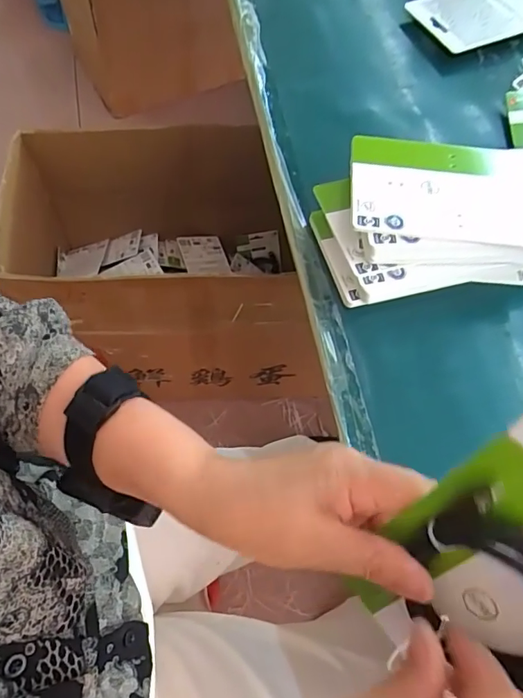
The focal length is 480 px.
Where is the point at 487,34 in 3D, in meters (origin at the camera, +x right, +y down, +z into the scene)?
(0.252, -0.350, 0.596)

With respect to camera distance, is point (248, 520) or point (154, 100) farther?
point (154, 100)

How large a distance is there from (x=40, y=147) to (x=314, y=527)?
876 millimetres

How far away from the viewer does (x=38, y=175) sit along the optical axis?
0.919m

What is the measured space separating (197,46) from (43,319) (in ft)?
4.848

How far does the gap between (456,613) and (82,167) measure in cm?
94.0

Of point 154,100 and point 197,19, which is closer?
point 197,19

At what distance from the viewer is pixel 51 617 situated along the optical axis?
9.85 inches

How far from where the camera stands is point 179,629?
45.2 centimetres

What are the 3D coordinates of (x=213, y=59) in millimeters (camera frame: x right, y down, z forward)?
(-151, -870, 1553)

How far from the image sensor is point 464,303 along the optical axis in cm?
44.2

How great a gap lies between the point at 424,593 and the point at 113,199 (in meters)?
0.973

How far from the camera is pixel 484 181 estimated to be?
0.416 m

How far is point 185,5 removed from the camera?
4.486 ft

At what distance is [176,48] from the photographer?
1.499m

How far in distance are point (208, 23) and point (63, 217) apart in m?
0.787

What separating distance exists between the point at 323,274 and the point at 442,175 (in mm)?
122

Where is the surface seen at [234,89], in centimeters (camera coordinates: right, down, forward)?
(-9.5, -85.1, 169.1)

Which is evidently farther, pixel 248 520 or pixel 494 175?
pixel 494 175

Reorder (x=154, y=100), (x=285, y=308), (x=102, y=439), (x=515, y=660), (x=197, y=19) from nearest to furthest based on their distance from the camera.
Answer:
1. (x=515, y=660)
2. (x=102, y=439)
3. (x=285, y=308)
4. (x=197, y=19)
5. (x=154, y=100)

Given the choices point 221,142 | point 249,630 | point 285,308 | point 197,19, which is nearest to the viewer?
point 249,630

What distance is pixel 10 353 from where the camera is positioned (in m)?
0.273

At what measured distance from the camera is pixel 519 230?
402 mm
